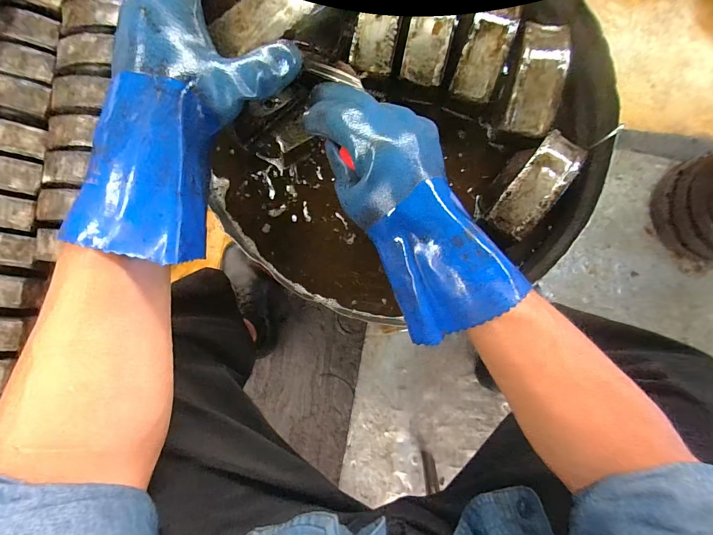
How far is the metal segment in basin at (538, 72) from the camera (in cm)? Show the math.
Edge pixels: (553, 25), (523, 136)
True size ~ 15.6 cm
Size in pixels = sqrt((553 - 523)**2 + (136 - 25)**2) = 115 px
Focal length ~ 330 px
Distance = focal length * true size / size in pixels = 330 * 15.6 / 115 = 44.8 cm
